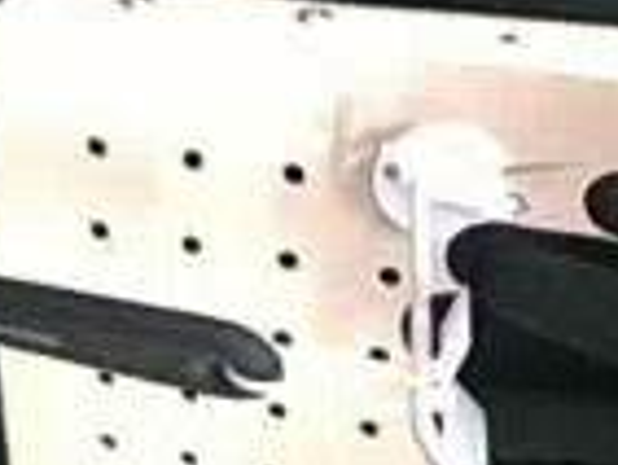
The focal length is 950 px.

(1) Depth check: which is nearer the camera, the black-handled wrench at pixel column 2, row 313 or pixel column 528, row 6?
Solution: The black-handled wrench at pixel column 2, row 313 is nearer the lens.
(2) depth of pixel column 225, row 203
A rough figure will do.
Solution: It's 28 cm away.
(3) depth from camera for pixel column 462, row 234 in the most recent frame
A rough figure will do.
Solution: Around 21 cm.
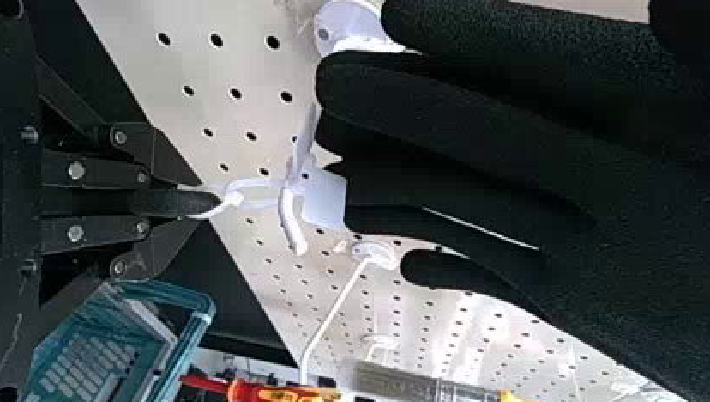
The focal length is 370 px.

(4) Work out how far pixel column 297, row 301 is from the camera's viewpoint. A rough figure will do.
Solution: That's 39 cm.
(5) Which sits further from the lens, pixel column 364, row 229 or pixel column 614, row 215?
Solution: Pixel column 364, row 229, I'd say.
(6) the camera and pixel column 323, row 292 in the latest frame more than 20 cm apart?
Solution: yep
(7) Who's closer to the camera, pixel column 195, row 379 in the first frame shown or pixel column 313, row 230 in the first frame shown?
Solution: Pixel column 195, row 379 in the first frame shown is closer to the camera.
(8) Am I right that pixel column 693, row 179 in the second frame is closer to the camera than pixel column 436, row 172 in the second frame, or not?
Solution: yep
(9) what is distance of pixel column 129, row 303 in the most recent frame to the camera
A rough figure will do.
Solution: About 38 cm.
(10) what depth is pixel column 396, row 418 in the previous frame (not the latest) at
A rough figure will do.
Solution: About 31 cm from the camera.
